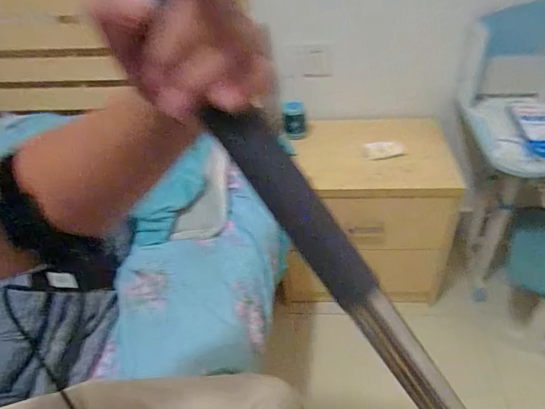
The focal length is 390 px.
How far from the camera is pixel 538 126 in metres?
0.91

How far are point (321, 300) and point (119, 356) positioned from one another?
0.69 meters

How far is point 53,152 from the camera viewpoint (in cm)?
31.2

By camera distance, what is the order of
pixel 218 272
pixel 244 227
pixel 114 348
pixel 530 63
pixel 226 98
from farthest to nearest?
pixel 530 63, pixel 244 227, pixel 218 272, pixel 114 348, pixel 226 98

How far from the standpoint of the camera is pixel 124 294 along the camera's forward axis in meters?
0.76

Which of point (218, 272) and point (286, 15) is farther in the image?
point (286, 15)

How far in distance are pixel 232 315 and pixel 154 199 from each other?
1.055 ft

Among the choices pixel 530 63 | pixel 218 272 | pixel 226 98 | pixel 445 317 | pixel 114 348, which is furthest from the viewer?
pixel 445 317

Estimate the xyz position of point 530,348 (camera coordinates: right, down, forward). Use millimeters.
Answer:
(737, 411, 986)

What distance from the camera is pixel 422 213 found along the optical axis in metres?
0.98

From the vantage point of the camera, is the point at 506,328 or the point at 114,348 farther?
the point at 506,328

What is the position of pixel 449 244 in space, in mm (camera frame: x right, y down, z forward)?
(496, 113, 1024)

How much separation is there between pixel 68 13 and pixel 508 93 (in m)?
1.14

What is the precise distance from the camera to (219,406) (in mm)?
479

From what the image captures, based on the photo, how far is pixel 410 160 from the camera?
101.0cm

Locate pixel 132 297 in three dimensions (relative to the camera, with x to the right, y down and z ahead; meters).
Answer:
(-0.262, 0.180, 0.750)

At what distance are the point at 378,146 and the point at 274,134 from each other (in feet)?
3.13

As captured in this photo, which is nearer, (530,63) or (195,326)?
(195,326)

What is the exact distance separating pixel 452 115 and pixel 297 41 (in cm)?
51.4

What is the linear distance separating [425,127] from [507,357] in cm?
74.7

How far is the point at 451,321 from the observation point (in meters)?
1.18

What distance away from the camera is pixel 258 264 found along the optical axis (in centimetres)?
81.0

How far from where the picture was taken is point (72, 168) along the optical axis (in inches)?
12.42
